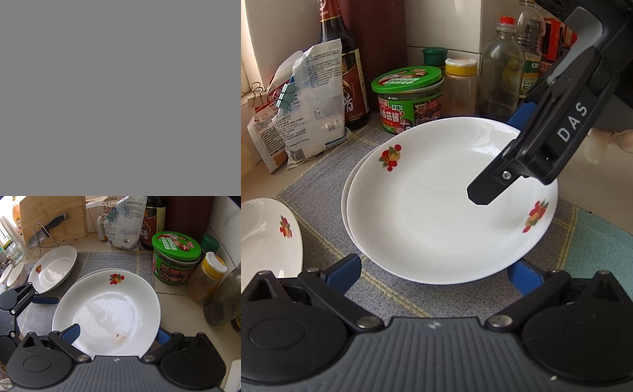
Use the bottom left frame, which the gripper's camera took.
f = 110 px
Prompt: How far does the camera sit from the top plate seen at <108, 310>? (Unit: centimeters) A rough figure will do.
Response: 18cm.

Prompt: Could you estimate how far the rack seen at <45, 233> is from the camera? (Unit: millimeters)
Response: It's roughly 274mm from the lens.

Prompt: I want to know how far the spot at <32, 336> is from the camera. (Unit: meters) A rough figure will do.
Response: Roughly 0.07m.

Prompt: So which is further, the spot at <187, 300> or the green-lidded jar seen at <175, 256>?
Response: The spot at <187, 300>, it's more distant.

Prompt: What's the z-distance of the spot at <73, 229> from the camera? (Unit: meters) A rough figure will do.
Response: I'd estimate 0.26m.

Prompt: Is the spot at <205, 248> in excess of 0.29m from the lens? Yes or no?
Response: no

